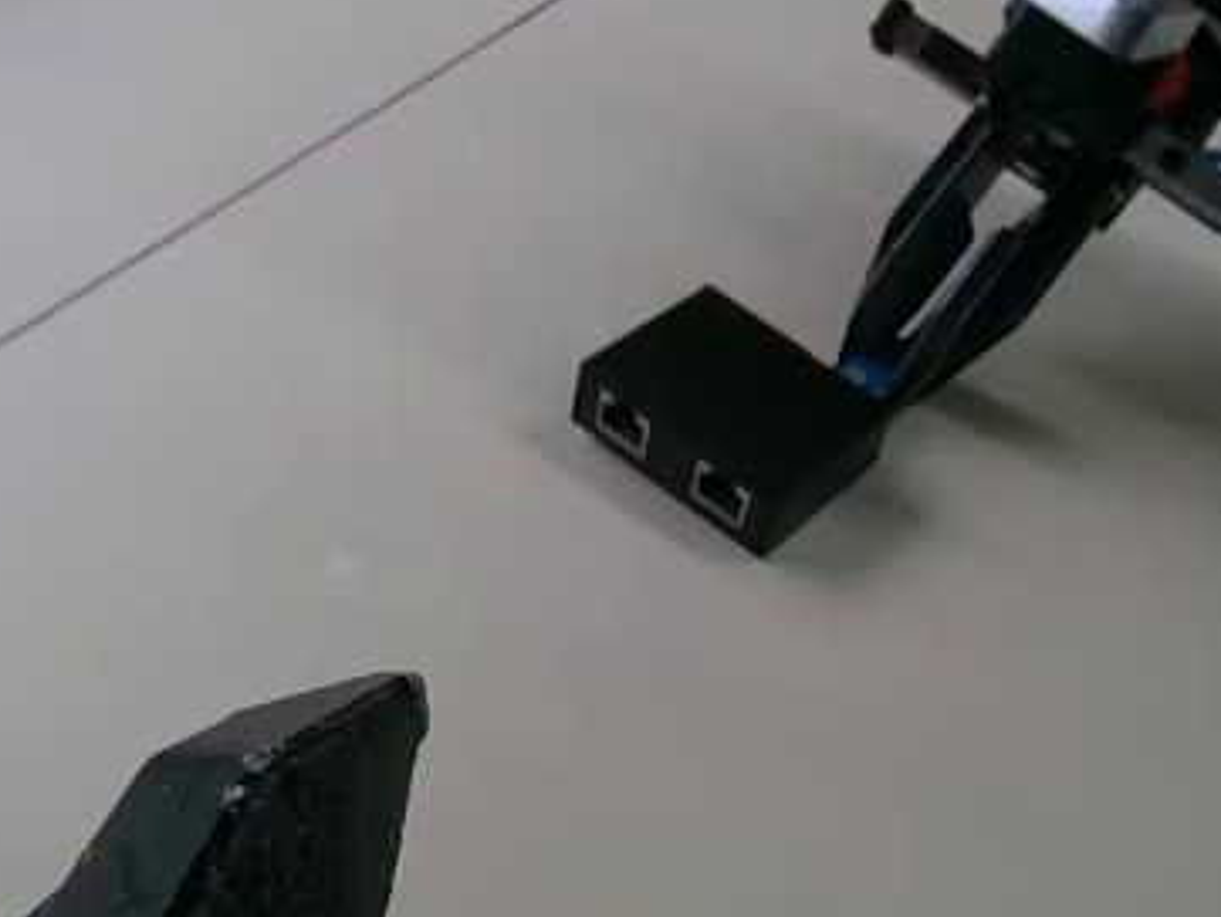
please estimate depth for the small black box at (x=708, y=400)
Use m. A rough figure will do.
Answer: 0.29 metres
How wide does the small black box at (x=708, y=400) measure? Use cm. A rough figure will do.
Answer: 6 centimetres
